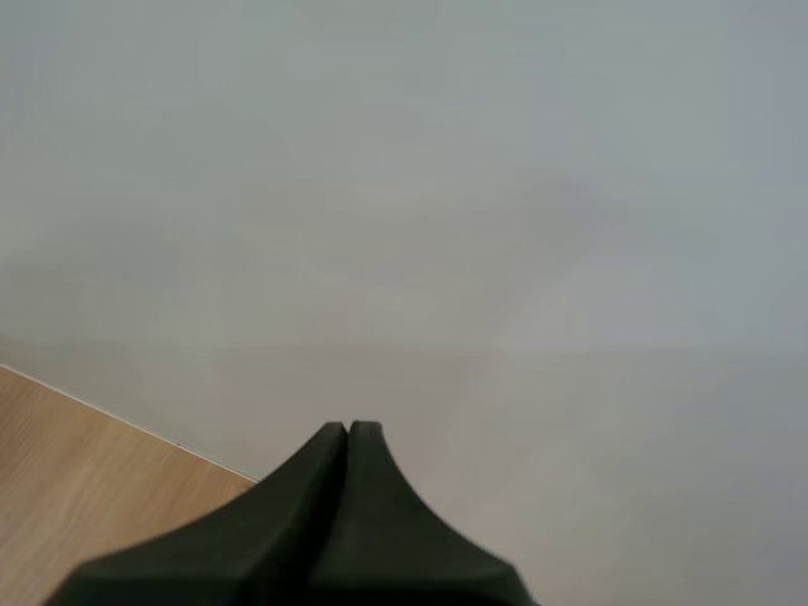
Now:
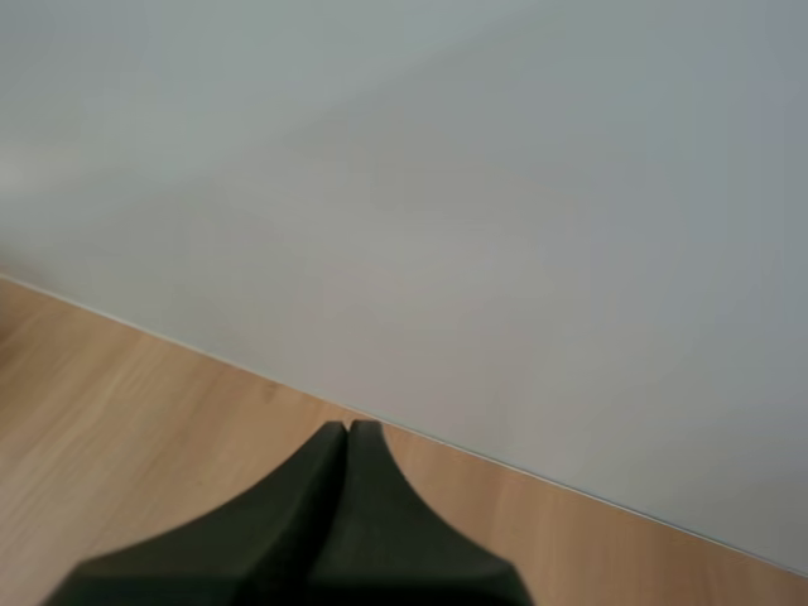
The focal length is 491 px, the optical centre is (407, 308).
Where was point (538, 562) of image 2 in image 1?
out of view
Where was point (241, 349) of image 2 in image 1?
[217, 454]
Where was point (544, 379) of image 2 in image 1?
[519, 549]
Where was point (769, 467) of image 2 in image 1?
out of view
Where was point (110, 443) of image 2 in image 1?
[74, 556]
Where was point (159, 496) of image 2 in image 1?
out of view
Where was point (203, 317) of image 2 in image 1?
[180, 427]
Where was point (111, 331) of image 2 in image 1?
[76, 415]
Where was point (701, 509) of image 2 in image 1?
out of view
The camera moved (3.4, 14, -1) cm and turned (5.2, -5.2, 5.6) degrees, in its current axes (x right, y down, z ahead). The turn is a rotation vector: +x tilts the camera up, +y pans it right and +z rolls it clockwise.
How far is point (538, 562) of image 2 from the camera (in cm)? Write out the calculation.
In image 1: out of view, so can't triangulate
Depth ≈ 36.7 cm
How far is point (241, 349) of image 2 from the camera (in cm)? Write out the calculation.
In image 1: (217, 454)
Lens distortion: small
Corrected for the turn = (217, 454) rotated by (-5.2, 5.2, -5.6) degrees = (278, 515)
Disparity in y = 515 - 349 = 166 px
Pixels from centre = 515 - 308 = 207 px
Depth = (focal length · move down - pixels from centre · move ahead) / disparity = (491 · 14 - 207 · (-1)) / 166 = (6874 - (-207)) / 166 = 7081 / 166 = 42.7 cm
